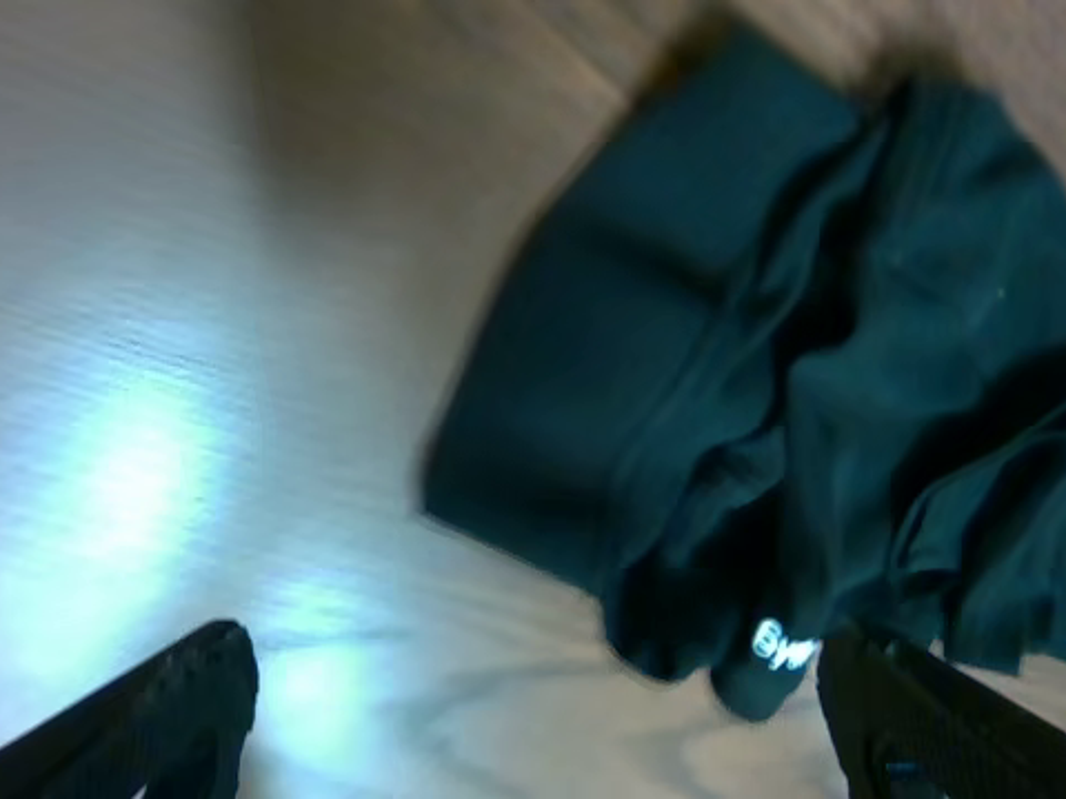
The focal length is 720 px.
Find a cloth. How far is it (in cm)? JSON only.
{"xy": [825, 411], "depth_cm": 23.3}
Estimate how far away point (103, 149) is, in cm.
17.3
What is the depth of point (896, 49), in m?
0.235
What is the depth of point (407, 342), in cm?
21.3
